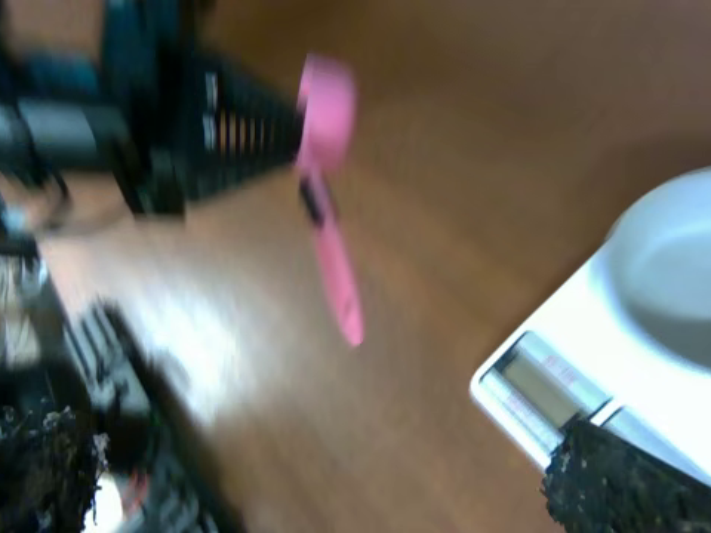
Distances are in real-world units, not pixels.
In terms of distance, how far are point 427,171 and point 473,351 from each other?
0.585ft

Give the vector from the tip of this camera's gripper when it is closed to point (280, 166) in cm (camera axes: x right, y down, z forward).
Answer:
(-3.2, -8.3, 13.8)

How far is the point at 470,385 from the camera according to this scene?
0.371 metres

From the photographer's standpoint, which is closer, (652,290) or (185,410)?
(652,290)

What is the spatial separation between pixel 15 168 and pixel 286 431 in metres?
0.302

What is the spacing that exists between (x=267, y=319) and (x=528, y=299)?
0.240 m

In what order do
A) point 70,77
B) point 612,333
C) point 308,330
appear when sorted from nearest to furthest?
point 70,77 → point 612,333 → point 308,330

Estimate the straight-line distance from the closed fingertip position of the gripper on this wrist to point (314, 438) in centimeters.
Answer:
33.0

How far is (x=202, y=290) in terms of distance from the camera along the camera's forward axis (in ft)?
1.707

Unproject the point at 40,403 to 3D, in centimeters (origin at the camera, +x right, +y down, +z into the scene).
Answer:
(-22.5, 9.8, 33.1)

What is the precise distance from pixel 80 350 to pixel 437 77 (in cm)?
49.1

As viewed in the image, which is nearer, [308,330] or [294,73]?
[308,330]

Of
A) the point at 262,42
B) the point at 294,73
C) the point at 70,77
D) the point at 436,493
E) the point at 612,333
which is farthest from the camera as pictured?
the point at 262,42

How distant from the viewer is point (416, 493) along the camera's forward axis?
0.356 meters

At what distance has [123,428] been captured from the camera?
414 mm

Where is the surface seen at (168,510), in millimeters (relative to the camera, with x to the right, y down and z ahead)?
(-157, 205, 394)

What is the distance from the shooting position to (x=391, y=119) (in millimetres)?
504

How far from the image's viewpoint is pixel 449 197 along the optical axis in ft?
1.444

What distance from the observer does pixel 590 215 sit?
384 mm

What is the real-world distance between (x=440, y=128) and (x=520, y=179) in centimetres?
10.1

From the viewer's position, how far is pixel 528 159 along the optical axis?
1.391 ft

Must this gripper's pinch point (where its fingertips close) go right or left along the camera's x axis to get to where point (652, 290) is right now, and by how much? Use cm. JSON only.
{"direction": "right", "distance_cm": 19.0}

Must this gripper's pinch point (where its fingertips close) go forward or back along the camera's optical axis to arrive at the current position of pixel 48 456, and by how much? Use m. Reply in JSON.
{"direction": "back", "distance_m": 0.019}

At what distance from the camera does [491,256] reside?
15.88 inches

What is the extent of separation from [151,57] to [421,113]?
1.131ft

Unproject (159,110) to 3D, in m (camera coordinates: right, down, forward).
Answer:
(-0.083, -0.066, 0.199)

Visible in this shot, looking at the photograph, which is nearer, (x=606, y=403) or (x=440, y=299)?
(x=606, y=403)
